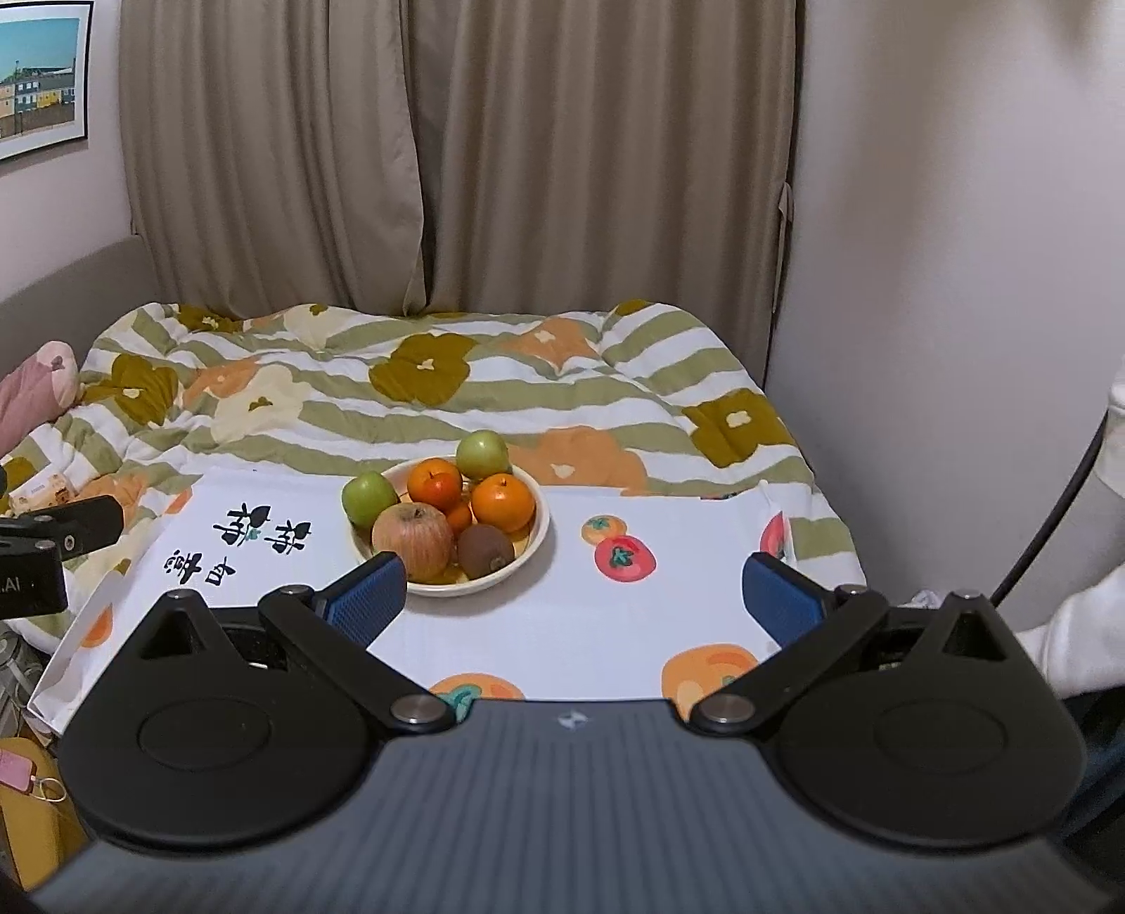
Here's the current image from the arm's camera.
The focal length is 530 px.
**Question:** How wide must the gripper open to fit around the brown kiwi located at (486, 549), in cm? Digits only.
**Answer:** 5.0

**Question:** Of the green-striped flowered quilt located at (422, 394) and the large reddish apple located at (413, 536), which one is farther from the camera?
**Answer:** green-striped flowered quilt

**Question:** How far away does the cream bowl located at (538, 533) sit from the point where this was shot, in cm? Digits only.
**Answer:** 47.7

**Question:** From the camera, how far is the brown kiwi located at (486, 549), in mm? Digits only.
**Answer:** 445

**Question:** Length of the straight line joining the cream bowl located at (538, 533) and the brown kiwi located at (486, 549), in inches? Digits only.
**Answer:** 2.2

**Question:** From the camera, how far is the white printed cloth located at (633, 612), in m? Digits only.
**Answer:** 0.441

